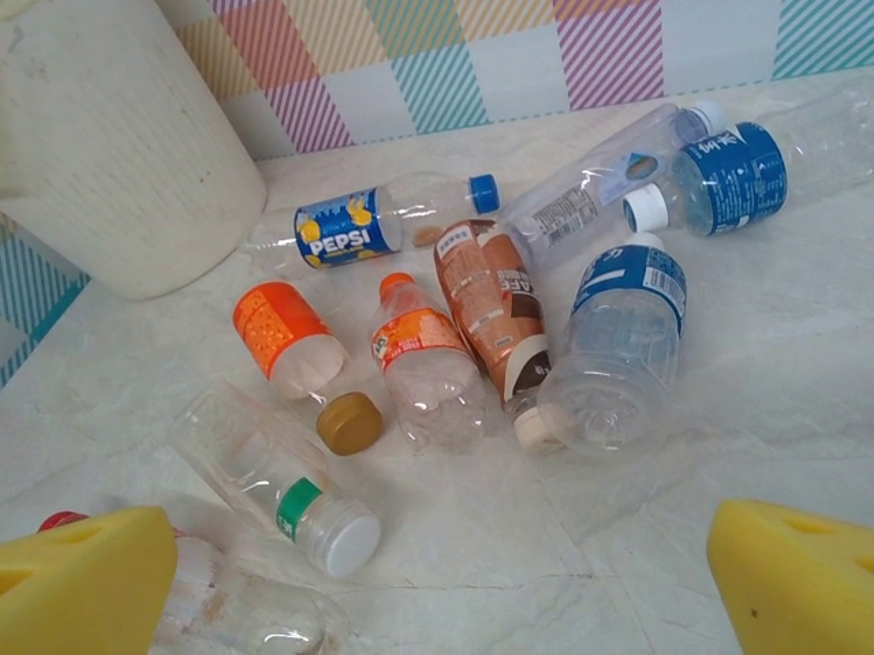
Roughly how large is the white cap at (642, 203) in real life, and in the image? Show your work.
True size ≈ 2.8 cm
Endpoints: (637, 190), (653, 229)
Apparent size = √((653 − 637)² + (229 − 190)²) = 42 px
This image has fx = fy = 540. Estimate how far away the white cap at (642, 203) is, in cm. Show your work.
Depth = focal length × true size / apparent size = 540 × 2.8 / 42 = 36.0 cm
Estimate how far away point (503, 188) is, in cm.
48.7
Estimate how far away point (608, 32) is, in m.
0.475
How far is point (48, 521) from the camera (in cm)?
36.1
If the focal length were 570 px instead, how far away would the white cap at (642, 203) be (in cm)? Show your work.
Depth = focal length × true size / apparent size = 570 × 2.8 / 42 = 38.0 cm
